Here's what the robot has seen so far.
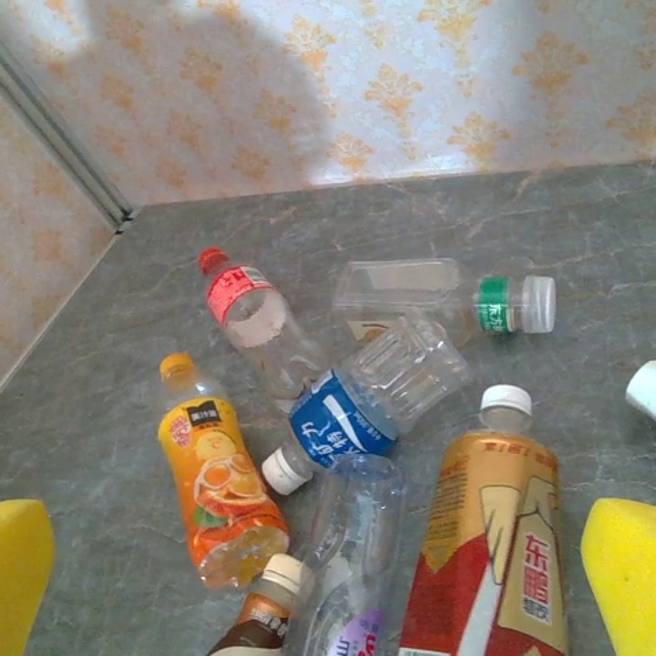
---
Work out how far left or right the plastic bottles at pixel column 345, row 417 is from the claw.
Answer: Best guess: 19 mm to the right.
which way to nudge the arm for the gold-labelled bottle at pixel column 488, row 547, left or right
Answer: Confirmed: right.
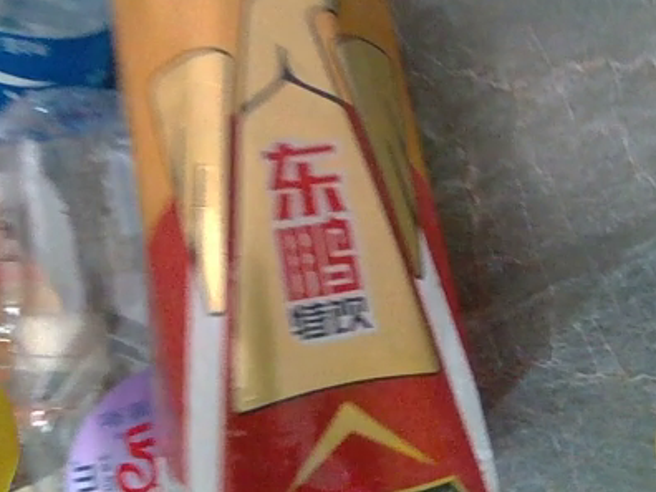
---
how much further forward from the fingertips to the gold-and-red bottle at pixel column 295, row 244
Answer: 32 mm forward.
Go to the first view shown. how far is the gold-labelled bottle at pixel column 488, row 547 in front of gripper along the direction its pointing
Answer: That'd be 117 mm.
